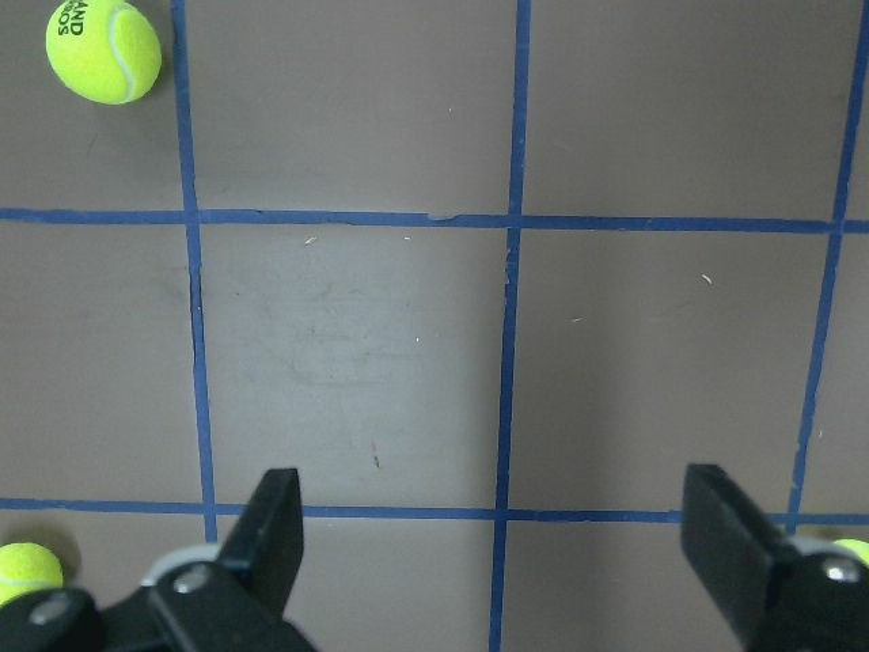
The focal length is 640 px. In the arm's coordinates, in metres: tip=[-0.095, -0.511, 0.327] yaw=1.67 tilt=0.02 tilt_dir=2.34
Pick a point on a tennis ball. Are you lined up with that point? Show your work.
Tennis ball: at (101, 44)
Where the gripper would land: (464, 291)
Gap right in the picture ≈ -0.223 m
Gap up in the picture ≈ 0.167 m
Picture right, in the arm's axes = (cos(yaw), sin(yaw)) = (cos(1.67), sin(1.67)) = (-0.099, 0.995)
Picture up, in the arm's axes = (-sin(yaw), cos(yaw)) = (-0.995, -0.099)
Move = gap right × picture right + gap up × picture up = -0.223 × (-0.099, 0.995) + 0.167 × (-0.995, -0.099) = (-0.144, -0.238) m
Goal = tip + move = (-0.095, -0.511) + (-0.144, -0.238) = (-0.239, -0.749) m
Length of the move = √((-0.144)² + (-0.238)²) = 0.278 m
Lined up (within 0.02 m)? 0.278 ≥ 0.02, so no
